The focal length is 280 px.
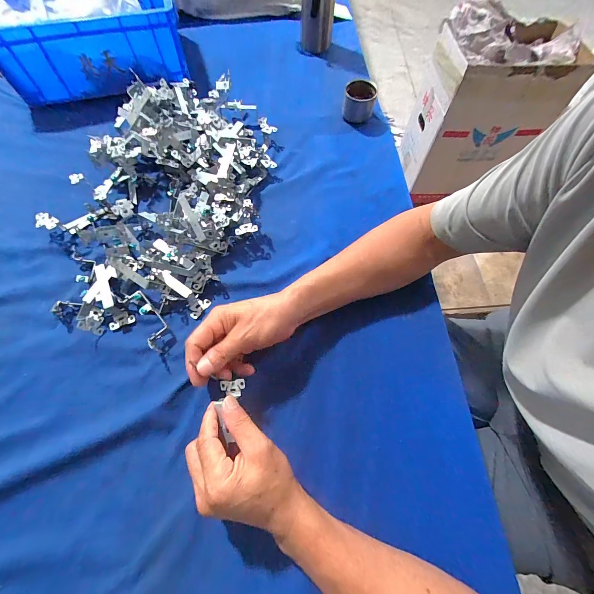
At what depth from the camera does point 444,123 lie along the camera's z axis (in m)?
0.922

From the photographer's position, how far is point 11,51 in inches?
18.97

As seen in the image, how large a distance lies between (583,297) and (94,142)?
661 millimetres

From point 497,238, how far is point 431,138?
0.887 m

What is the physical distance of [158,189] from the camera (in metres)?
0.494

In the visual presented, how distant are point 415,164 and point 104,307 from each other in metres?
1.137

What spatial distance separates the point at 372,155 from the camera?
539mm

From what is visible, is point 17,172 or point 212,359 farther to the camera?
point 17,172

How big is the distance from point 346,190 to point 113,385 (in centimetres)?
47.0

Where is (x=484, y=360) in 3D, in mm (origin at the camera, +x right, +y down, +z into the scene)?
(316, 108, 478)

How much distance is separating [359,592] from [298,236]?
41.7 centimetres

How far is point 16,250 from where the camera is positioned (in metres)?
0.432

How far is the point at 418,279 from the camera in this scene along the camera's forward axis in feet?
1.337

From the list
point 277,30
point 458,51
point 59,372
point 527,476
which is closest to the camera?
point 59,372

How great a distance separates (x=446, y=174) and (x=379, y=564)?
1.214 m

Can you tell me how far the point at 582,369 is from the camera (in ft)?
0.778

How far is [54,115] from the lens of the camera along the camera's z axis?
59.5cm

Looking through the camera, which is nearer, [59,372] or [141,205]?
[59,372]

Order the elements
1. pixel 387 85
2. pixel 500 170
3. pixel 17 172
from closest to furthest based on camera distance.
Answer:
pixel 500 170
pixel 17 172
pixel 387 85

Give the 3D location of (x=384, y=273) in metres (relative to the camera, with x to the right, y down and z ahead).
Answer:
(0.117, -0.031, 0.381)

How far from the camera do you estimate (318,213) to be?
48.8 cm

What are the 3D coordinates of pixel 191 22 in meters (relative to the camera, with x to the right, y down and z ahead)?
(-0.265, -0.689, 0.714)
